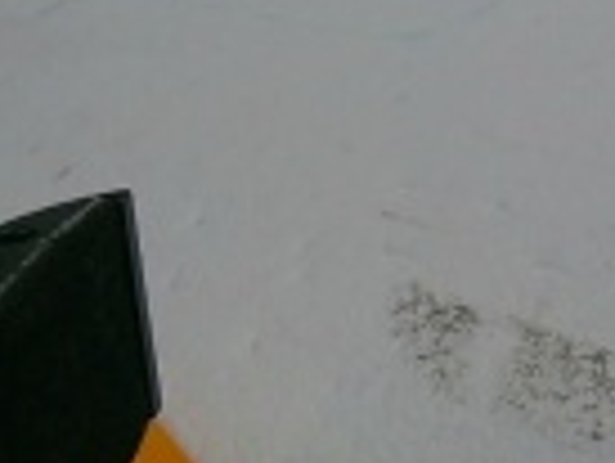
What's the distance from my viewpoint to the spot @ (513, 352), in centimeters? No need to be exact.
19 cm

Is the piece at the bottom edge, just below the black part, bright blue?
No, the piece just below the black part is orange.

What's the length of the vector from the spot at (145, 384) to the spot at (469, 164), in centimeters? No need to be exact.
15 cm

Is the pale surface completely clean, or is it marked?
It is marked, with patches of dark speckles and a few faint streaks.

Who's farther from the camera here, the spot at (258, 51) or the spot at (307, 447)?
The spot at (258, 51)

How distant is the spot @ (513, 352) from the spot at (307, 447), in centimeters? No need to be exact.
4 cm

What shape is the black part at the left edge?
It is angular, with straight edges and a sharp corner at the top.

